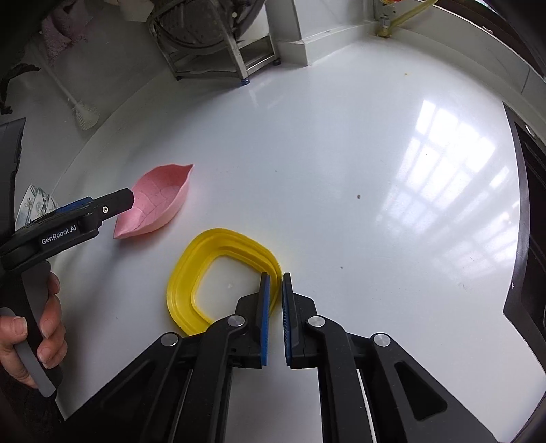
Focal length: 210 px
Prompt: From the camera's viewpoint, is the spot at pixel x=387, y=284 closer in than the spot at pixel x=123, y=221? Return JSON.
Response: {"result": true}

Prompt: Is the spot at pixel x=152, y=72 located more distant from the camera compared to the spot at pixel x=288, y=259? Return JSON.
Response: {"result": true}

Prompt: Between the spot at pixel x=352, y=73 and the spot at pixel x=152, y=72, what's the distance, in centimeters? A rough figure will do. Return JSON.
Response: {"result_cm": 37}

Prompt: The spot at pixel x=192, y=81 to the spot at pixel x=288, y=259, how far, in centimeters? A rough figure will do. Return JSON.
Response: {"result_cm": 37}

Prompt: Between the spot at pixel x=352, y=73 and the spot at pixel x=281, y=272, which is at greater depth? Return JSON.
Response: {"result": "spot at pixel x=352, y=73"}

